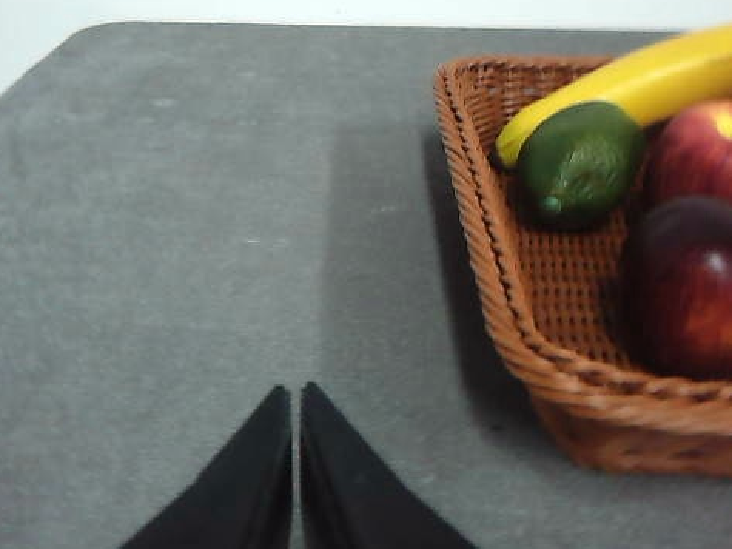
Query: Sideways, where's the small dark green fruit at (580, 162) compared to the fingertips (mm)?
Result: Right: 135mm.
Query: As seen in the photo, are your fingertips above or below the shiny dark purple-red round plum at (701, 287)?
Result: Below.
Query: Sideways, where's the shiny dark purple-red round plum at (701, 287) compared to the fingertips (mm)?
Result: Right: 143mm.
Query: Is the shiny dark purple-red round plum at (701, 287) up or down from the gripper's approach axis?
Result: Down.
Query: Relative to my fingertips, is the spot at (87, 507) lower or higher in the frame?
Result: Lower.
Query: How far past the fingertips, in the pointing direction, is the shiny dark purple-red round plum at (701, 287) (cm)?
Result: 12.3cm.
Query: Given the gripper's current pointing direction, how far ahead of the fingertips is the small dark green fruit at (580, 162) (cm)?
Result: 22.3cm.
